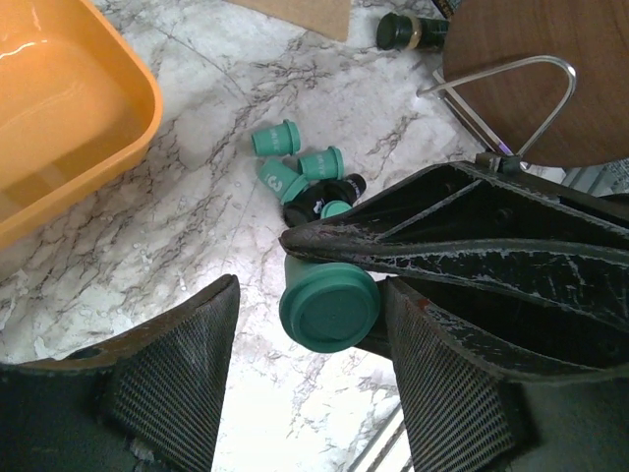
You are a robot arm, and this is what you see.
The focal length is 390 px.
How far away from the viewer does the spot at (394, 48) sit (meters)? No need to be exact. approximately 0.48m
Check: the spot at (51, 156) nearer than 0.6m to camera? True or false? true
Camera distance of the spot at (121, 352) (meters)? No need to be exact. approximately 0.08m
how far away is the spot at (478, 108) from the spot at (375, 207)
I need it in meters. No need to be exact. approximately 0.39m
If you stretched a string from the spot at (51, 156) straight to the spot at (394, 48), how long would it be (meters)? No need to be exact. approximately 0.40m
